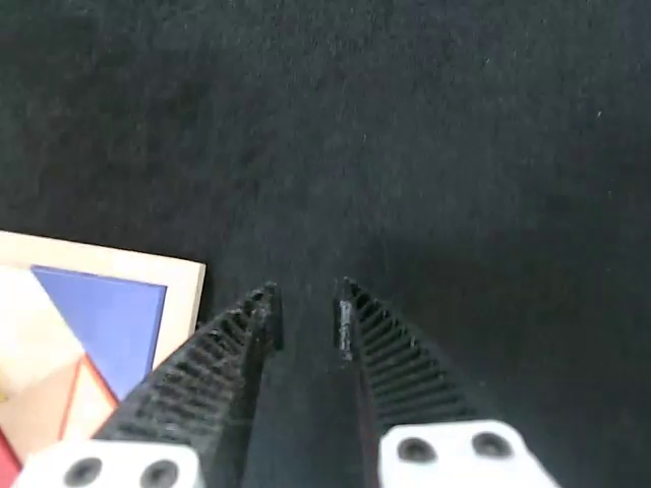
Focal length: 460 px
Question: Along the viewing direction, how far away is point <140, 258>, in centimetres? Number only.
Answer: 16.5

Question: What depth would a depth sensor at the camera report for point <296, 231>, in centimetres? Number only.
Answer: 17.1

Question: Please report the distance between the lens and point <347, 430>. Answer in centimetres. Number only.
Answer: 16.5

